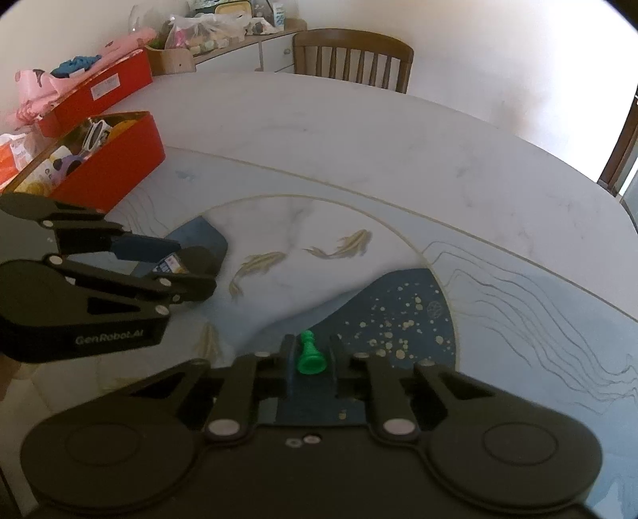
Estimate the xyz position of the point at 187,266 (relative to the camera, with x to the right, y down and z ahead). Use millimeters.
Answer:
(-81, -4, 177)

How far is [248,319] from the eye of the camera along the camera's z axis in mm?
183

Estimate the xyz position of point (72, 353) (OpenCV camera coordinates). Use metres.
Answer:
(-0.092, 0.030, 0.081)

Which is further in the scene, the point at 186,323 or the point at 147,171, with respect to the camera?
the point at 147,171

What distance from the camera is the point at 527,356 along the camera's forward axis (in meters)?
0.16

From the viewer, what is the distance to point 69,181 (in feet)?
0.63

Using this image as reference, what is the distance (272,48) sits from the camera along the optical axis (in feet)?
2.55

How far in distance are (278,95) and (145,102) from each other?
0.976 feet

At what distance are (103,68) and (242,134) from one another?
40.9 cm

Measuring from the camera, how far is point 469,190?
0.26 meters

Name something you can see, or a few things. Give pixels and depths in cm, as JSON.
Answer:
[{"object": "red box", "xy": [120, 176], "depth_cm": 25.0}, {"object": "table", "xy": [399, 168], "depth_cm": 27.9}, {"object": "wooden chair", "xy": [362, 40], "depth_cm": 79.0}, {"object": "green chess pawn", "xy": [310, 356], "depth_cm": 14.5}]

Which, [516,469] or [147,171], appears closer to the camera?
[516,469]

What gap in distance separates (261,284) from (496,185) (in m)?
0.26

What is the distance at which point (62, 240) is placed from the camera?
0.12 metres

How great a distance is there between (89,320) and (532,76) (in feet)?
3.93

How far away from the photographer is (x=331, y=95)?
0.40m

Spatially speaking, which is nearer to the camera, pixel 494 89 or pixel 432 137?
pixel 432 137

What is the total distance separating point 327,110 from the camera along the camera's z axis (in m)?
0.36
